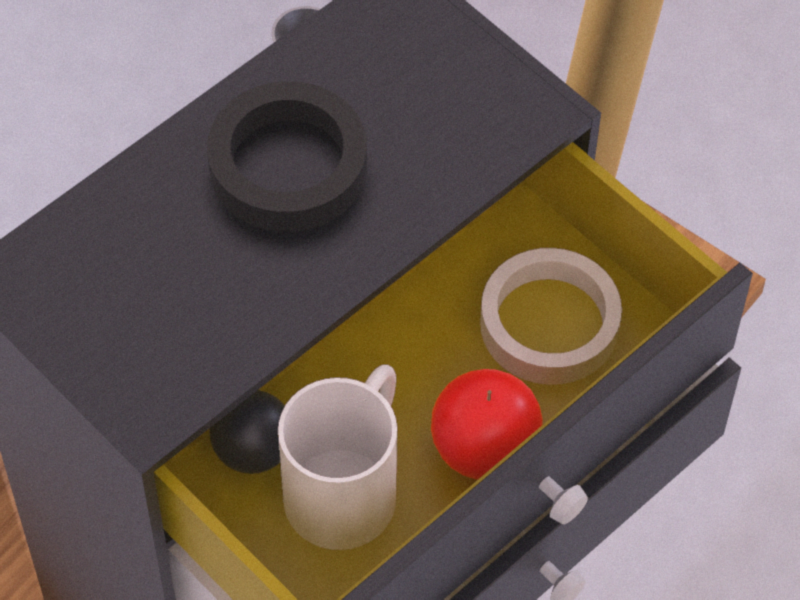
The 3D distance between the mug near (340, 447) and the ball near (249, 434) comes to 0.08 m.
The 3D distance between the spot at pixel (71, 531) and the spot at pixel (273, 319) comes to 0.30 m.
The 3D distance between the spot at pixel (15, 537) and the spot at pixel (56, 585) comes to 0.20 m.
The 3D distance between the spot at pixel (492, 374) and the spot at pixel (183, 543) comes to 0.23 m.
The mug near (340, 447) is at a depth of 1.58 m.
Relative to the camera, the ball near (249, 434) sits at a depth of 1.53 m.
